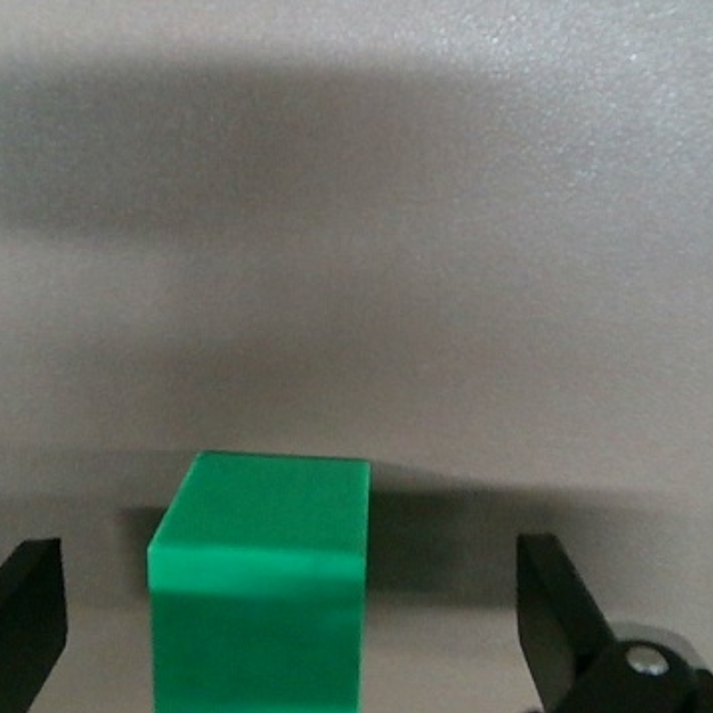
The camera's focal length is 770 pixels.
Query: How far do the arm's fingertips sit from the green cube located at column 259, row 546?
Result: 44 mm
